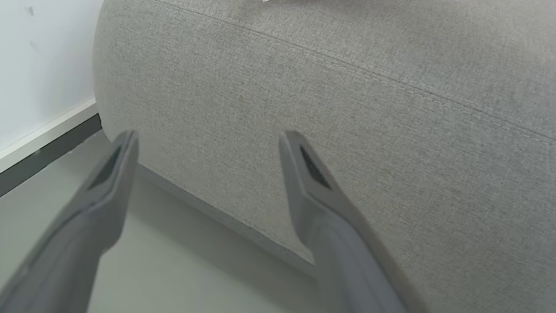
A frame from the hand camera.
The distance from the camera to the spot at (256, 199) is 14.8 in.
The distance from the camera to the spot at (480, 148) is 11.3 in.
The distance from the camera to the spot at (320, 198) is 3.7 in.
